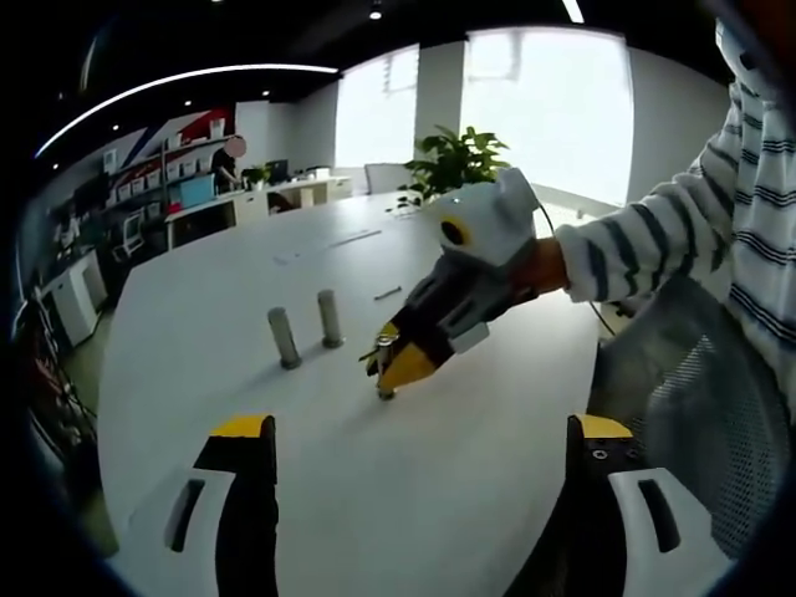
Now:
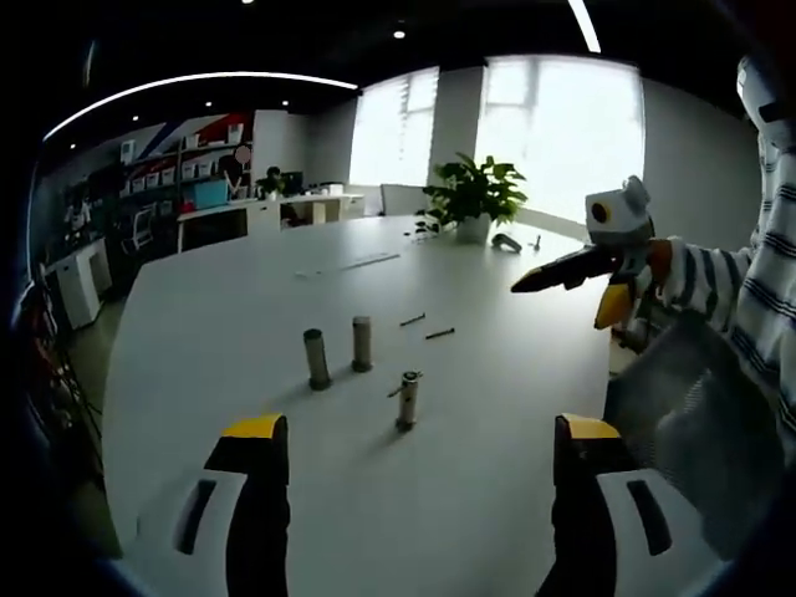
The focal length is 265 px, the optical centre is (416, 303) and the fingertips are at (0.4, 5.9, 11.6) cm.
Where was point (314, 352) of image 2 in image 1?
[280, 332]
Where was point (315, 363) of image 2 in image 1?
[282, 343]
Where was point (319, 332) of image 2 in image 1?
[282, 311]
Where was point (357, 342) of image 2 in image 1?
[325, 319]
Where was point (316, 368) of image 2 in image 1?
[284, 348]
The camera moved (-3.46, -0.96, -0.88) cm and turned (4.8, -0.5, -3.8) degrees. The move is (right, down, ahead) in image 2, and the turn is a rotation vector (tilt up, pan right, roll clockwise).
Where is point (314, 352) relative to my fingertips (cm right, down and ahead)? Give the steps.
In image 1: (280, 332)
Lens distortion: too large to triangulate
Depth ≈ 24.1 cm
Right of the camera ≈ -10.0 cm
Down from the camera ≈ 4.8 cm
Offset = (right, down, depth) − fingertips = (-10.0, 4.8, 24.1) − (0.4, 5.9, 11.6) = (-10.4, -1.1, 12.5) cm
Between the fingers? no
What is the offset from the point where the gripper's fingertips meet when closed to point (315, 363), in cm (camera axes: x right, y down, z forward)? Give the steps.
In image 1: (282, 343)
Lens distortion: too large to triangulate
Depth ≈ 24.7 cm
Right of the camera ≈ -10.2 cm
Down from the camera ≈ 6.0 cm
Offset = (right, down, depth) − fingertips = (-10.2, 6.0, 24.7) − (0.4, 5.9, 11.6) = (-10.6, 0.1, 13.1) cm
Between the fingers? no
